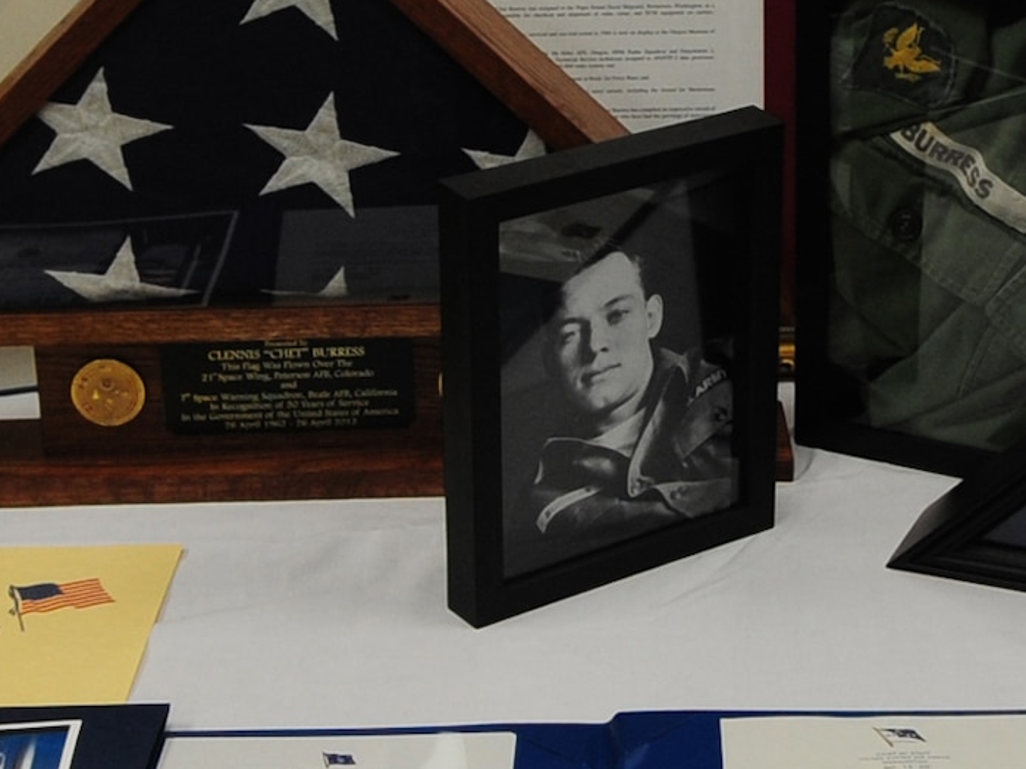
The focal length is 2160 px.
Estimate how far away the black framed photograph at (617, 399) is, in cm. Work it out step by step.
Opposite edges: (613, 140), (613, 581)
Real size ≈ 23.2 cm
Size in the image = 581 - 140 = 441 px
Depth = focal length × real size / size in the image = 2160 × 23.2 / 441 = 113.6 cm
